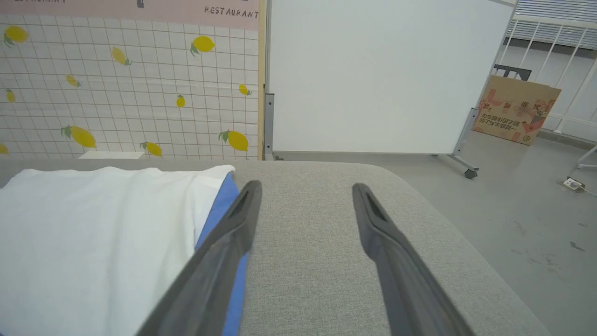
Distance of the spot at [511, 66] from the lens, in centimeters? 247.4 centimeters
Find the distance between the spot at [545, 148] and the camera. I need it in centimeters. 186.6 centimeters
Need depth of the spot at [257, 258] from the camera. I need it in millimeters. 255 millimeters
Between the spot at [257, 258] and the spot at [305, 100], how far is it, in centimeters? 91.5 centimeters
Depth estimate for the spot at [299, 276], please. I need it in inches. 9.6 inches
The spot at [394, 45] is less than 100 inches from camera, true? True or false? True
